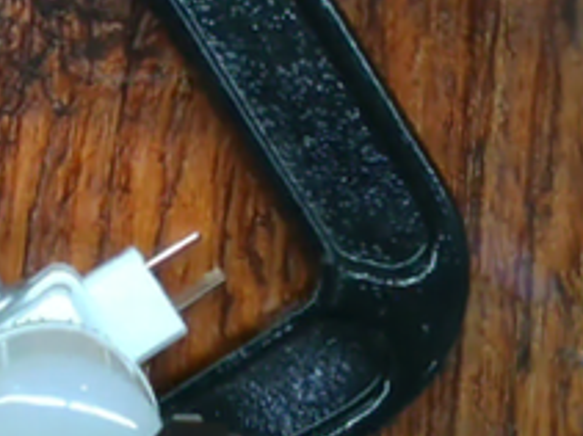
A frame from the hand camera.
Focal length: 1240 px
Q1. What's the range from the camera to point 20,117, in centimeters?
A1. 35.7 cm

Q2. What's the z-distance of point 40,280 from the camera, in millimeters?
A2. 341 mm

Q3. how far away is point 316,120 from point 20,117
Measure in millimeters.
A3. 86 mm

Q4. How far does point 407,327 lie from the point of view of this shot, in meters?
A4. 0.367 m

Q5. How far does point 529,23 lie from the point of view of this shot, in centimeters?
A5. 37.8 cm

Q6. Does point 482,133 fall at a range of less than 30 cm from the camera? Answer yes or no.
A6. No

